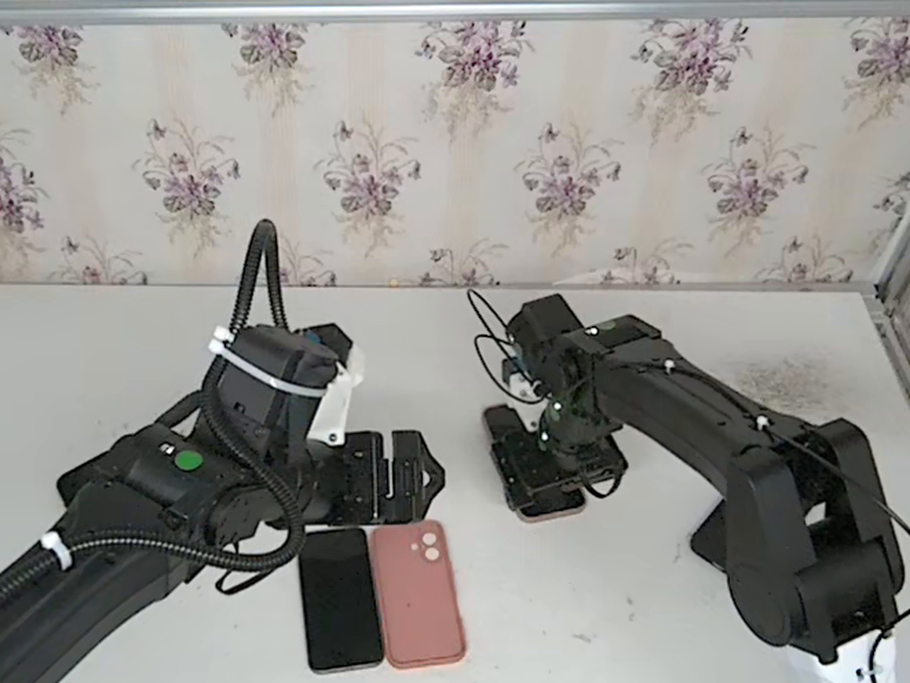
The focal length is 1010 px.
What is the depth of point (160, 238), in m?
1.225
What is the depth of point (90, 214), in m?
1.206
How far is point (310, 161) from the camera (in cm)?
117.0
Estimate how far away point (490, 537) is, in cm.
101.4
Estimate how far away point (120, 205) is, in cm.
119.8
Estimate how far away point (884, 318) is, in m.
1.267
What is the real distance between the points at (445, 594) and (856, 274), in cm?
71.8
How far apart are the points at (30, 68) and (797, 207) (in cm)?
90.1
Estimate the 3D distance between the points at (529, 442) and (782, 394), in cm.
36.2
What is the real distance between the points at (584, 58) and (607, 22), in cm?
4.3
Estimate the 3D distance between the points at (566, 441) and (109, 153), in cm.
64.0
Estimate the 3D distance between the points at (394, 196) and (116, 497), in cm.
73.0
